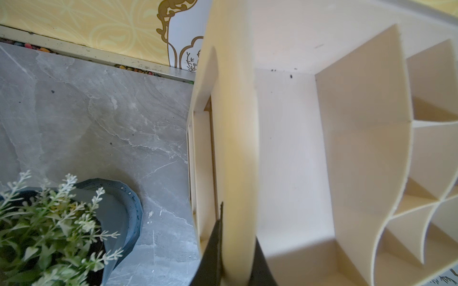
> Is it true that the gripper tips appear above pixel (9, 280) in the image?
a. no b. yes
b
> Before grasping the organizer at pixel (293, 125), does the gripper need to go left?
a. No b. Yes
a
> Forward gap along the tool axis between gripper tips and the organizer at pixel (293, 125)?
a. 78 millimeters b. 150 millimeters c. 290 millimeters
a
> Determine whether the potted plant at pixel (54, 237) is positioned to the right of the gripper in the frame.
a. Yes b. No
b
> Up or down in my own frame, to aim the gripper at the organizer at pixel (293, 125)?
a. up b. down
a
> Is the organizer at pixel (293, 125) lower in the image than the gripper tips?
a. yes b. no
b
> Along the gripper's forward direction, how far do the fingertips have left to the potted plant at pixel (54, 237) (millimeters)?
21 millimeters.
